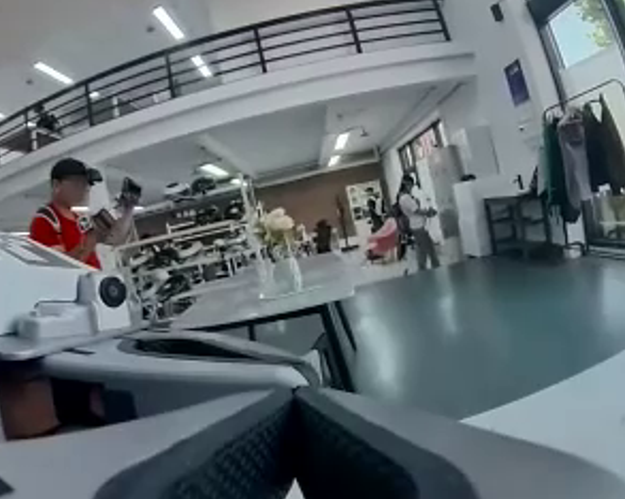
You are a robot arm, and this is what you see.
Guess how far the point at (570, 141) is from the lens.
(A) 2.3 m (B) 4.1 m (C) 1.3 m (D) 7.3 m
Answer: A
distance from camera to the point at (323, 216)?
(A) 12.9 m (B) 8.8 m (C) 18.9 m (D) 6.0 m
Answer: D
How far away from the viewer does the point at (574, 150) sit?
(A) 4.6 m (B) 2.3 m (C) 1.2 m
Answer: B
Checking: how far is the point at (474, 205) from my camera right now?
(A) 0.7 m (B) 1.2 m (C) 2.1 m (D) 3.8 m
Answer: D
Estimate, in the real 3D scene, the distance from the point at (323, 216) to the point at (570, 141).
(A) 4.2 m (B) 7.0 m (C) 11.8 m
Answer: A
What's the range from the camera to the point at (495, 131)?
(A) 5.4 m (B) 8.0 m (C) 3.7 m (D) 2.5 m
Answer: C
